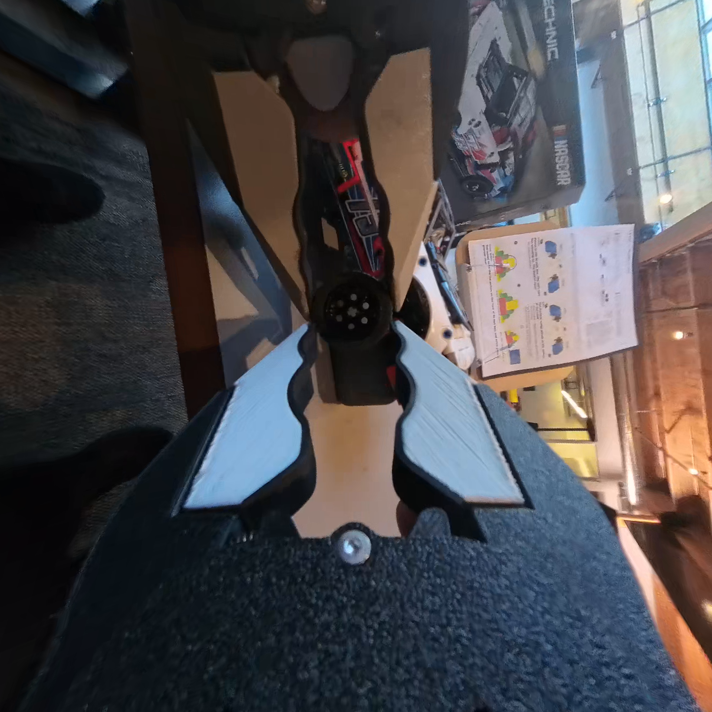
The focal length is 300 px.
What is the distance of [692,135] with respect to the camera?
15.738 feet

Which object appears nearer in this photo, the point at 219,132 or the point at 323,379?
the point at 219,132

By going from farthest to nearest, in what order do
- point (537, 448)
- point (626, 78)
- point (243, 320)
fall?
point (626, 78)
point (243, 320)
point (537, 448)

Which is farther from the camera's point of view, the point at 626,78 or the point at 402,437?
the point at 626,78

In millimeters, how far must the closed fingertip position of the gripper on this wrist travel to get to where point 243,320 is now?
61

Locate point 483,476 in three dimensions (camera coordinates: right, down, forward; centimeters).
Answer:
(2.9, 2.7, 6.8)

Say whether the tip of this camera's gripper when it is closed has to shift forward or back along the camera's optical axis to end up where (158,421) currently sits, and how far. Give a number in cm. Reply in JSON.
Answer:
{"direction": "forward", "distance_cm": 60.8}

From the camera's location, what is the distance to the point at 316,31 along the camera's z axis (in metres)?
0.099

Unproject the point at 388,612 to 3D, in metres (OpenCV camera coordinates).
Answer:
(0.005, 0.038, 0.044)

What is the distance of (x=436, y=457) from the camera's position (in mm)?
72

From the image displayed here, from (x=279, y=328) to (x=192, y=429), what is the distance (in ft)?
0.375

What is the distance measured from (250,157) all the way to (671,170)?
771.1 centimetres

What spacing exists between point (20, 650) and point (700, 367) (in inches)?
255.36

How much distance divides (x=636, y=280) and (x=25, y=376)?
1.315 meters

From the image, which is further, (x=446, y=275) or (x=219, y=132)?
(x=446, y=275)

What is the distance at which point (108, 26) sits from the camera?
72.7 centimetres

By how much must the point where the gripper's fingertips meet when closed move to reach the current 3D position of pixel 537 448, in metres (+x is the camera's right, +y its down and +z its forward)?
(0.046, 0.037, -0.078)

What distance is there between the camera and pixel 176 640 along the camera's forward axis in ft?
0.135

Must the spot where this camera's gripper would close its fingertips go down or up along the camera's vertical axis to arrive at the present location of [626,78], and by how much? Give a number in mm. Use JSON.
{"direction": "up", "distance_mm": 4581}

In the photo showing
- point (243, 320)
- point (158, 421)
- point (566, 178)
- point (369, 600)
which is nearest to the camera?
point (369, 600)

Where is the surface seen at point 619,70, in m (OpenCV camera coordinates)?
(4.404, -4.763, 4.986)

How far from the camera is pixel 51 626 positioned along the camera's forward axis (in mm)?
228

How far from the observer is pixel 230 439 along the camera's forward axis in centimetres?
7.6

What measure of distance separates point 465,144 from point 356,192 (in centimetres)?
46.9

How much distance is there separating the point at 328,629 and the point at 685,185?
7.771 meters

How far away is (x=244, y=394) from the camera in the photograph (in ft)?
0.298

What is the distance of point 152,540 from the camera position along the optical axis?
0.183ft
